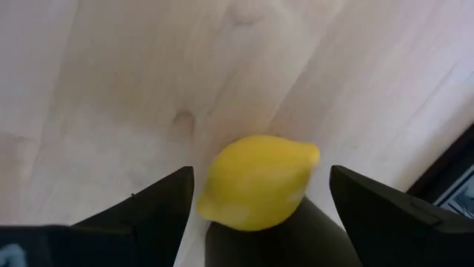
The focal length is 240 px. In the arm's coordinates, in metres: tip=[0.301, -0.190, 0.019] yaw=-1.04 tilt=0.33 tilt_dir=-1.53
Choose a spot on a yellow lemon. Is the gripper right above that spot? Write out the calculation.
Yellow lemon: at (259, 174)
Going straight down, the gripper lands at: (261, 177)
Error right in the image ≈ -0.003 m
Error up in the image ≈ 0.005 m
Image right, in the arm's axes = (cos(yaw), sin(yaw)) = (cos(-1.04), sin(-1.04)) = (0.506, -0.862)
Image up, in the arm's axes = (-sin(yaw), cos(yaw)) = (0.862, 0.506)
Move = error right × image right + error up × image up = -0.003 × (0.506, -0.862) + 0.005 × (0.862, 0.506) = (0.003, 0.005) m
Target = tip + move = (0.301, -0.190) + (0.003, 0.005) = (0.304, -0.185) m
Length of the move = √(0.003² + 0.005²) = 0.006 m
Lined up (within 0.02 m)? 0.006 < 0.02, so yes
